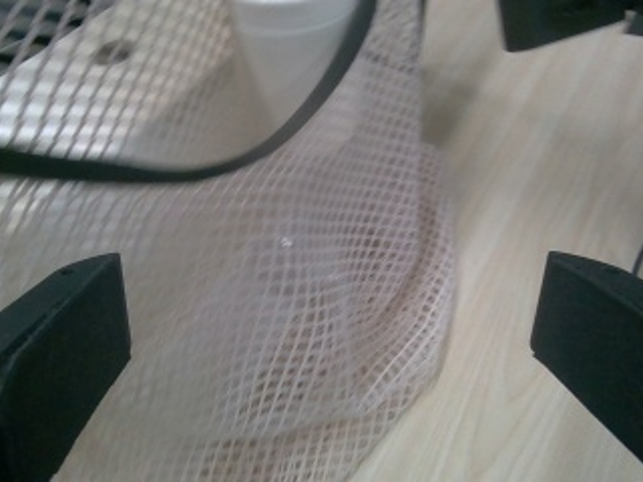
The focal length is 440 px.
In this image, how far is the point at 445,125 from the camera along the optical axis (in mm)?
328

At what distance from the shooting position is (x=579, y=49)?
376mm

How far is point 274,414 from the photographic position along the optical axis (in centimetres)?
20.8

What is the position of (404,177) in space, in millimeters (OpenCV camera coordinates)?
(51, -39, 275)

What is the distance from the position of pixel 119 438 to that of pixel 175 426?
0.091 ft

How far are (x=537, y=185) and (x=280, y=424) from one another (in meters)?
0.216

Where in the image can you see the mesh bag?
[282, 302]

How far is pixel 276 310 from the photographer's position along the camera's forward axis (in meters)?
0.236

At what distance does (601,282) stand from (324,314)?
163 mm

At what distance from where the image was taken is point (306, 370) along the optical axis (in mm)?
218

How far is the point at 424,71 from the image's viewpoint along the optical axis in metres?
0.370

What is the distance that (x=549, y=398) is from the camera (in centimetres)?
21.1

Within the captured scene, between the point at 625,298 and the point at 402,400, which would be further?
the point at 402,400

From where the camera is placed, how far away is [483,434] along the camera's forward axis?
203mm

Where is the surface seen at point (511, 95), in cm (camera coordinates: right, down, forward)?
(14.5, -11.2, 34.6)

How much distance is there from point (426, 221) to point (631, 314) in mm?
186

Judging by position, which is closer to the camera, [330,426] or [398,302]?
[330,426]
